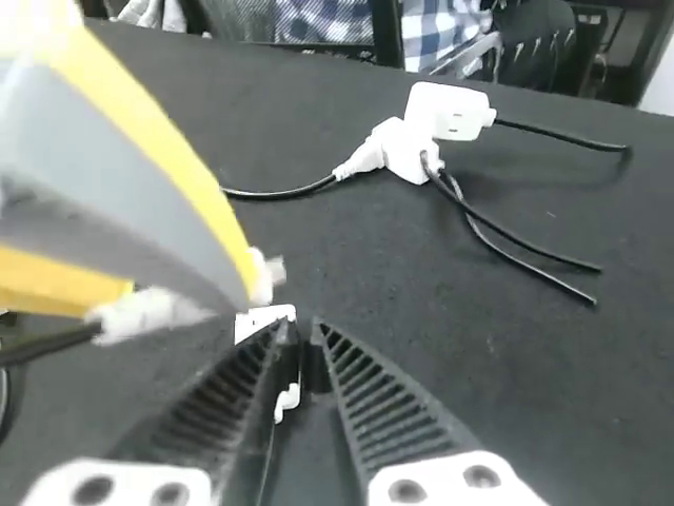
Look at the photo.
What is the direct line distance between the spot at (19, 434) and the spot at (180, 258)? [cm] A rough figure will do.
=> 21 centimetres
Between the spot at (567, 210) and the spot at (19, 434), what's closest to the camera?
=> The spot at (19, 434)
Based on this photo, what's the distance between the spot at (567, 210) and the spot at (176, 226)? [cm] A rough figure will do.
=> 27 centimetres
